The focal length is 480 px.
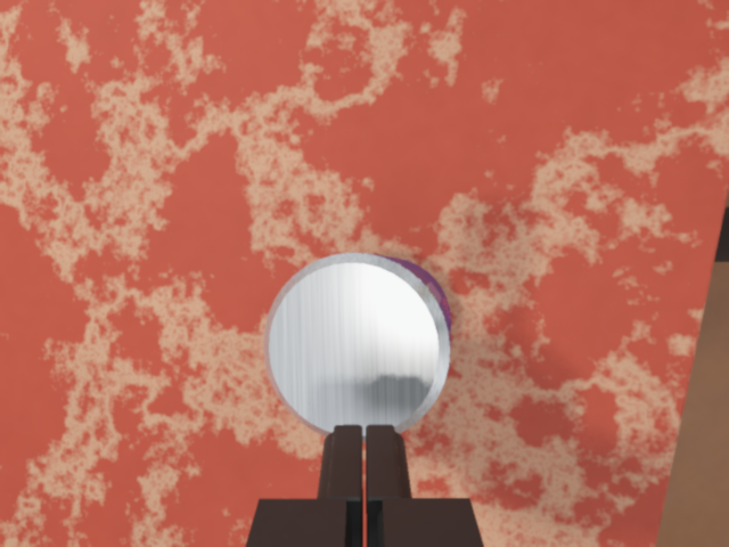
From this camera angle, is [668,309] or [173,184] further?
[173,184]

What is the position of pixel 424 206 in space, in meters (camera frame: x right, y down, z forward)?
(0.036, -0.040, 0.284)

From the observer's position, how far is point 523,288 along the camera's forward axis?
0.900 ft

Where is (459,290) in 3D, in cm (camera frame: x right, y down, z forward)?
(5.6, 1.0, 28.1)

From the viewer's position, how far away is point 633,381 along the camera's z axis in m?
0.264

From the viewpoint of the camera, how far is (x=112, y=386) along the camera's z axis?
0.324m

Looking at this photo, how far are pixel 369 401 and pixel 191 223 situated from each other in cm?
19.3

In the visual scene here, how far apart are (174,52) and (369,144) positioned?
0.477 ft

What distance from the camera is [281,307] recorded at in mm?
185

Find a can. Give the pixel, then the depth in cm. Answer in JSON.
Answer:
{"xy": [358, 342], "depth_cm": 18.0}

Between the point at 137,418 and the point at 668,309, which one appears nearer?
the point at 668,309

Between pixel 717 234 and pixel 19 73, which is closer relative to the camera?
pixel 717 234

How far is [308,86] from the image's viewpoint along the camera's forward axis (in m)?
0.296

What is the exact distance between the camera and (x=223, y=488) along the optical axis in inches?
12.21

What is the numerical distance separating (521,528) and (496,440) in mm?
52

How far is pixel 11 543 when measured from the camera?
0.341 meters

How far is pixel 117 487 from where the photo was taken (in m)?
0.324

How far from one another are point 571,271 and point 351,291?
5.96 inches
